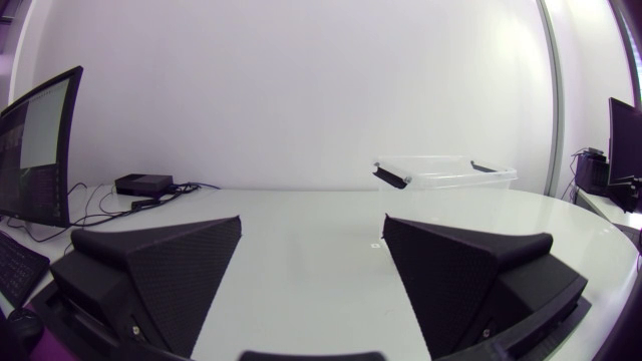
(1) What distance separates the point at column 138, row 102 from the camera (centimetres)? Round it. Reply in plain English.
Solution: Looking through the camera, the point at column 138, row 102 is about 72 centimetres away.
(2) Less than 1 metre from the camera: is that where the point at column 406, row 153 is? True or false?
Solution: True.
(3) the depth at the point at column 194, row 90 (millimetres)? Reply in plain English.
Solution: Measured from the camera, the point at column 194, row 90 is 722 millimetres away.
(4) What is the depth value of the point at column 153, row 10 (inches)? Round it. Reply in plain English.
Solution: The camera sees the point at column 153, row 10 at a depth of 25 inches.
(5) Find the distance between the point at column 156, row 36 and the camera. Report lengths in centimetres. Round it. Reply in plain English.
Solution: Seen from the camera, the point at column 156, row 36 lies at a depth of 66 centimetres.
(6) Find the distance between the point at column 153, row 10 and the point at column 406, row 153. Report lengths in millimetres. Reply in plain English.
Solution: From the point at column 153, row 10 to the point at column 406, row 153 it is 1211 millimetres.
